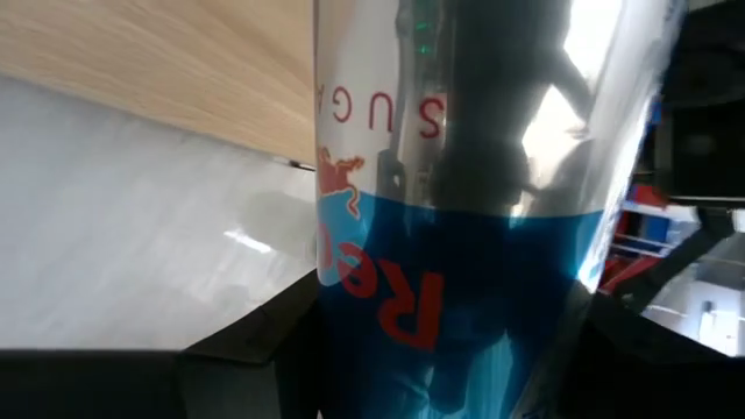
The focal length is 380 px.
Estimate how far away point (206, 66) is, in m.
0.195
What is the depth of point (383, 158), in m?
0.061
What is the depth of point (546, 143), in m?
0.056
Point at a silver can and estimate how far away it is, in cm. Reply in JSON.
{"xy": [484, 94], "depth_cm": 5.4}
